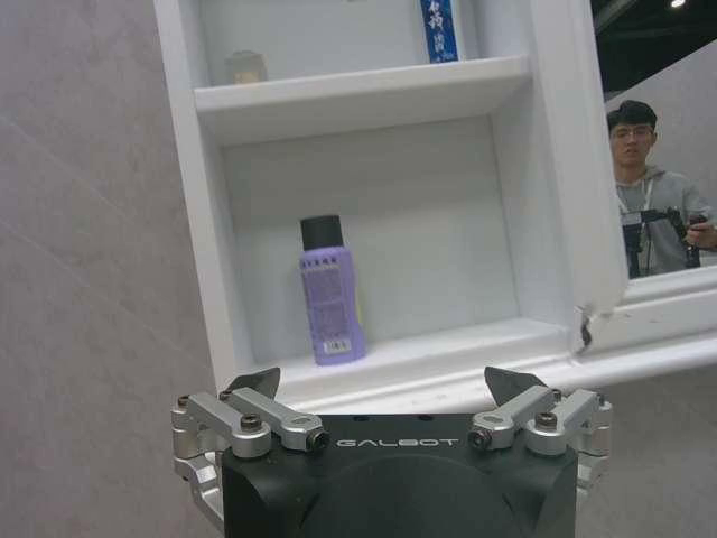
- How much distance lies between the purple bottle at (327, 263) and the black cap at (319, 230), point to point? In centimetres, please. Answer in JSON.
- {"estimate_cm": 3.0}
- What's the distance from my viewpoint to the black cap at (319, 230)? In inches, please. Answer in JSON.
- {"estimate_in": 14.4}
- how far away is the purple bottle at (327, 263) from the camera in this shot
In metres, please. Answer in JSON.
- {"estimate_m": 0.358}
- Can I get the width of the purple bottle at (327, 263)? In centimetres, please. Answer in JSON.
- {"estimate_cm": 4.1}
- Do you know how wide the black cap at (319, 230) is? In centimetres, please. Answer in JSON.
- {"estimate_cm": 3.2}
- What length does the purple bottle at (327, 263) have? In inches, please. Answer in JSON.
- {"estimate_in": 4.7}
